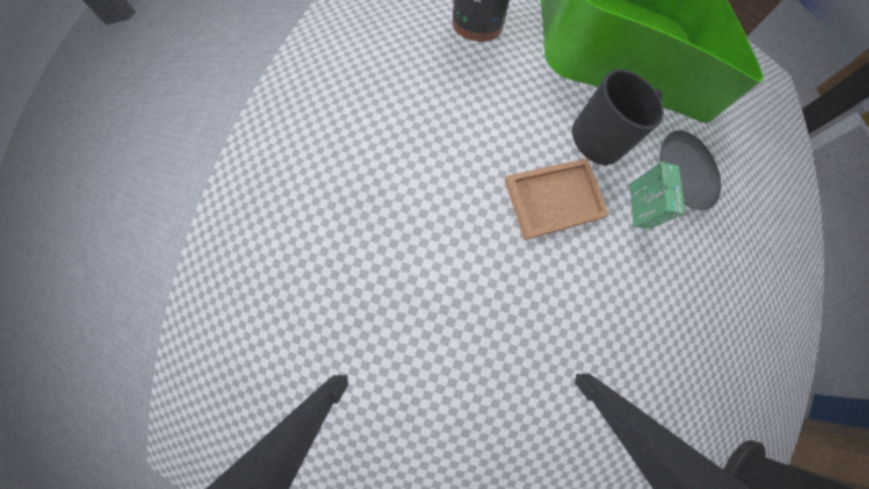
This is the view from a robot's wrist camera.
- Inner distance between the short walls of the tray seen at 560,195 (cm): 8
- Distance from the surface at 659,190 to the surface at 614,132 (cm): 7
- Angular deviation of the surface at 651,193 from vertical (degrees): 0
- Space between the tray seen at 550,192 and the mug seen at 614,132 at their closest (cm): 1
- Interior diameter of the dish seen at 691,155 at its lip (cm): 10
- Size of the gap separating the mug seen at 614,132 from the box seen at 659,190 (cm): 3
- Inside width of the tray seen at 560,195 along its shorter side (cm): 5
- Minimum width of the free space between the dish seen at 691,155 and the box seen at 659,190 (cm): 2
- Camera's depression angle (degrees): 79
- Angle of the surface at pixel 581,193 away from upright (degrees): 90
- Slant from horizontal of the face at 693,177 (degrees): 0
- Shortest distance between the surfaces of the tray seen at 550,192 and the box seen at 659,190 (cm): 4
